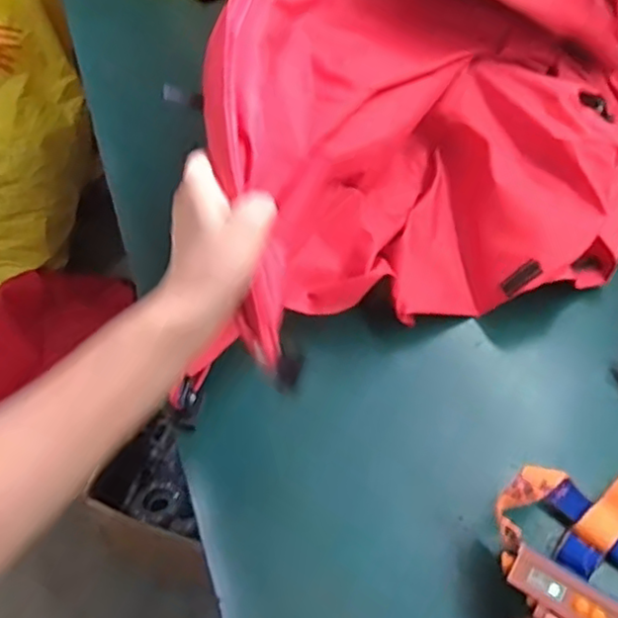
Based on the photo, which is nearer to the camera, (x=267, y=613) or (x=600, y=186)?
(x=267, y=613)

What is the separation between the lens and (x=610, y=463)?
0.562 m

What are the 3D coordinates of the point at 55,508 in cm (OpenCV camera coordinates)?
(-15.0, 11.7, 40.1)

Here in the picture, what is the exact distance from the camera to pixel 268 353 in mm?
429

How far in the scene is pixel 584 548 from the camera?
1.646ft

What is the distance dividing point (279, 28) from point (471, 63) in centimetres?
24.2

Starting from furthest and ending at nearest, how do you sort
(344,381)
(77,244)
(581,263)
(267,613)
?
(77,244) > (581,263) > (344,381) > (267,613)

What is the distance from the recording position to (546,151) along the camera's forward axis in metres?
0.607

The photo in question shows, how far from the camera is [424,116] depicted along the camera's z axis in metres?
0.671

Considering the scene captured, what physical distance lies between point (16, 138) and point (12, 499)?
111.6 centimetres

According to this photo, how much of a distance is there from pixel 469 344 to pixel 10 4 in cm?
102.6

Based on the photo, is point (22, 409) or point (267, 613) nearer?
point (22, 409)

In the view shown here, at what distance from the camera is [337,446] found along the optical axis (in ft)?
1.830

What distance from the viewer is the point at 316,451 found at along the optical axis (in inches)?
21.66

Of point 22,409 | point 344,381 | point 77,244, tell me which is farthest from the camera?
point 77,244

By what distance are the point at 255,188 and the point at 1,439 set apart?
0.732 ft

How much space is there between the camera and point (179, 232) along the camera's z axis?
42.7cm

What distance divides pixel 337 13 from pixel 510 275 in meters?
0.310

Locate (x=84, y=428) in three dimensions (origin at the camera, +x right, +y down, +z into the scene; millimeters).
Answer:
(-130, 68, 386)

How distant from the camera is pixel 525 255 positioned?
619 millimetres

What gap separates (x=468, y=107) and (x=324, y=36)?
0.161 m

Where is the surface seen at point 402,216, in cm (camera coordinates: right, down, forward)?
(9.4, -9.5, 65.4)

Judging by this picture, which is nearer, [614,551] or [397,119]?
[614,551]
